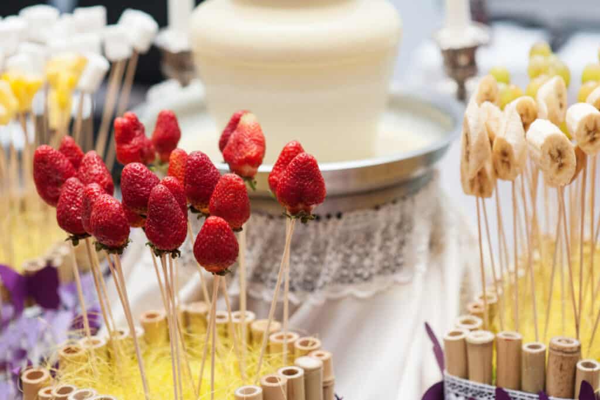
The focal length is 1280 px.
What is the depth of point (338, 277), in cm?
95.0
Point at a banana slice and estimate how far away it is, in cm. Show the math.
Position in the image: (474, 142)
Endpoints: (473, 177), (474, 101)
Size in the image = √((474 − 473)² + (177 − 101)²) = 76 px
Real size ≈ 4.6 cm
Depth = focal length × real size / size in the image = 1280 × 4.6 / 76 = 77.5 cm
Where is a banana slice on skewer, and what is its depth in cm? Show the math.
Position in the image: (509, 148)
Endpoints: (506, 179), (514, 108)
Size in the image = √((514 − 506)² + (179 − 108)²) = 71 px
Real size ≈ 4.4 cm
Depth = focal length × real size / size in the image = 1280 × 4.4 / 71 = 79.3 cm
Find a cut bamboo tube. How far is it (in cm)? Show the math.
Position in the image: (562, 366)
Endpoints: (558, 397), (565, 336)
Size in the image = √((565 − 558)² + (397 − 336)²) = 61 px
Real size ≈ 3.8 cm
Depth = focal length × real size / size in the image = 1280 × 3.8 / 61 = 79.7 cm
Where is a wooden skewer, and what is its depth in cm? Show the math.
Position in the image: (275, 296)
Endpoints: (255, 383), (293, 219)
Size in the image = √((293 − 255)² + (383 − 219)²) = 168 px
Real size ≈ 10.1 cm
Depth = focal length × real size / size in the image = 1280 × 10.1 / 168 = 77.0 cm
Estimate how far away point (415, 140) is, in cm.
105.7
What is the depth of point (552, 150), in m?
0.746
